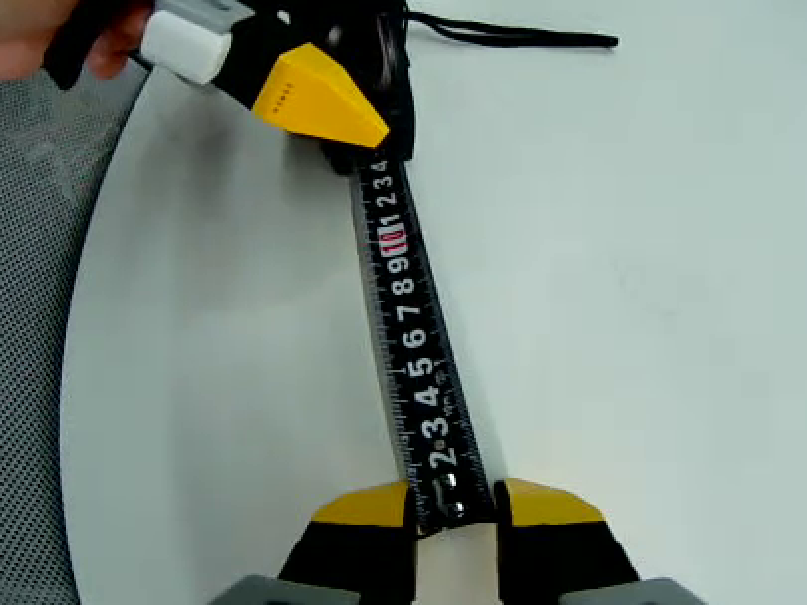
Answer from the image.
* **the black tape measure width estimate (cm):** 2.3
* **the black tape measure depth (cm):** 11.7
